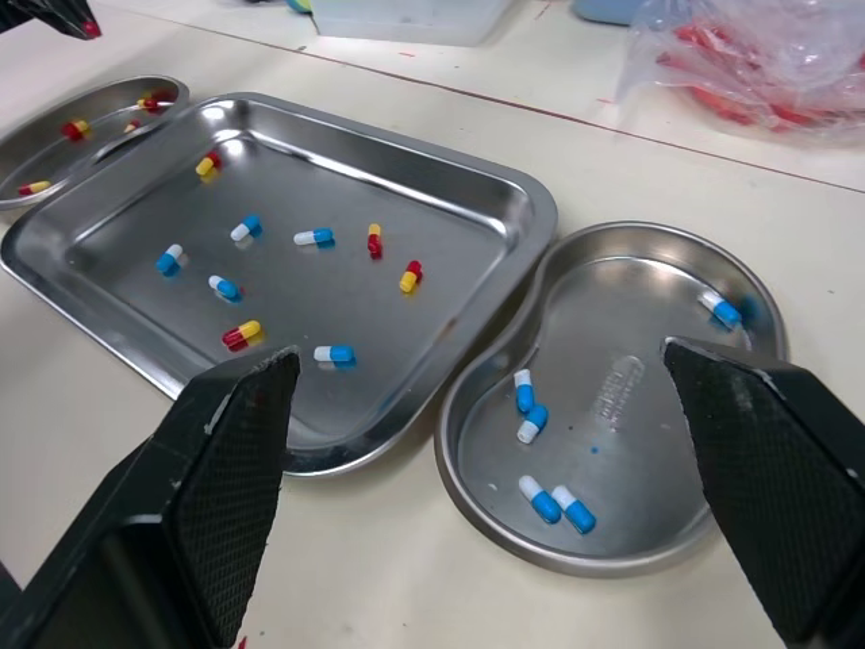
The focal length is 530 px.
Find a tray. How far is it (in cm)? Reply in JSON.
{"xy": [616, 287], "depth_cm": 26.6}
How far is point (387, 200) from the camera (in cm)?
34.1
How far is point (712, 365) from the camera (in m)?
0.086
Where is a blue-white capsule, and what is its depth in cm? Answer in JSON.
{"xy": [535, 419], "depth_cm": 22.1}
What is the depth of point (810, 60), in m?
0.280
